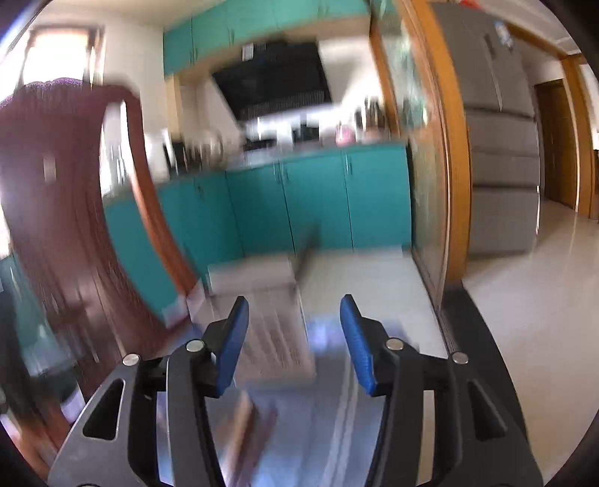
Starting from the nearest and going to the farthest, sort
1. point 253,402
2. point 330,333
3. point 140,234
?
point 253,402, point 330,333, point 140,234

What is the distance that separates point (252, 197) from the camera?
63.25 inches

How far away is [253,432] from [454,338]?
0.88 m

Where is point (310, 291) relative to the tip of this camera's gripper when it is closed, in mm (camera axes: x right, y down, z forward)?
(81, 245, 1187)

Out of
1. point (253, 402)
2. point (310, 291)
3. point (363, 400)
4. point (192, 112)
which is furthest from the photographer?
point (192, 112)

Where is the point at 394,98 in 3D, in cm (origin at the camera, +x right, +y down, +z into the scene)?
(72.2, -105.7, 133.5)

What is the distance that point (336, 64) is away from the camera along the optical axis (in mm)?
1525

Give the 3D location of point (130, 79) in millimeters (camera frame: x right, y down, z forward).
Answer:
(-1288, -1272, 1094)

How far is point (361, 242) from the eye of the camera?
1.55 m

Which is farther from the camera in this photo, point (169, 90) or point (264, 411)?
point (169, 90)

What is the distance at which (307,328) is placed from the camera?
413mm

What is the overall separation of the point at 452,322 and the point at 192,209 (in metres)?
1.48

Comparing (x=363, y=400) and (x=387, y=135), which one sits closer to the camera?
(x=363, y=400)

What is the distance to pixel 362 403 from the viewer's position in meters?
0.23

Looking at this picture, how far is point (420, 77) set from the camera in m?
0.73

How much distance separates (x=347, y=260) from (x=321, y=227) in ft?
0.98

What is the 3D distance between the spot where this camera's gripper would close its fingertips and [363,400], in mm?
218

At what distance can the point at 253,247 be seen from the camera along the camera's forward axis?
1760mm

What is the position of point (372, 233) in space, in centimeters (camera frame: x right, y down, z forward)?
(51.7, -6.7, 150.2)

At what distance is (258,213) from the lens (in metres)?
1.64

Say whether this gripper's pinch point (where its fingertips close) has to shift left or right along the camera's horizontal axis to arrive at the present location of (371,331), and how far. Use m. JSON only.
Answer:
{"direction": "right", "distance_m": 0.029}

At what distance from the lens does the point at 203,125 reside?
6.359ft

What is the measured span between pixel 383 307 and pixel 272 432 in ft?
3.16

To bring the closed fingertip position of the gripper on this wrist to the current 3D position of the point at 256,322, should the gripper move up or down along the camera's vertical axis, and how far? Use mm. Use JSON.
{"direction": "down", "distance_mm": 57}

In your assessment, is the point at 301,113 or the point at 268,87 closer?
the point at 268,87

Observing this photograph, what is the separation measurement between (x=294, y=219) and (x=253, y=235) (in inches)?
13.60

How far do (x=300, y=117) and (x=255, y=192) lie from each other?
0.80m
